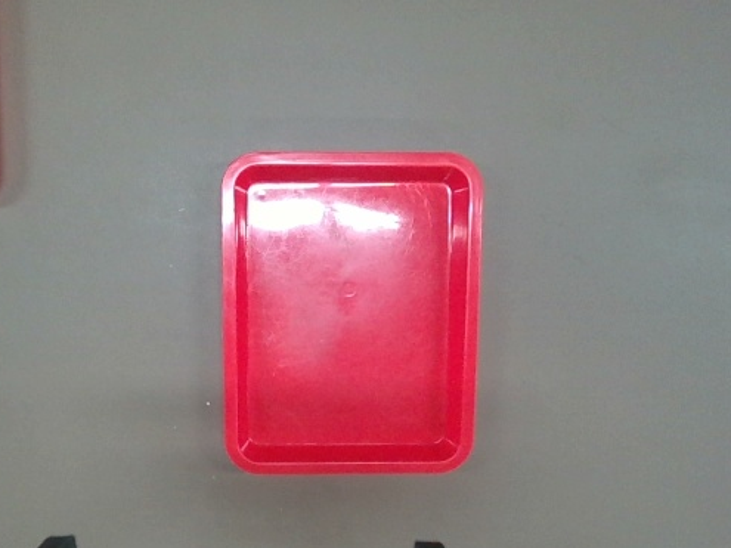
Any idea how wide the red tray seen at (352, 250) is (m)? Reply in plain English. To fit around the red tray seen at (352, 250), the fingers should spread 0.261 meters.
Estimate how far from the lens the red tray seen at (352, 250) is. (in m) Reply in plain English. The distance from the camera to the red tray seen at (352, 250) comes out to 0.611 meters.
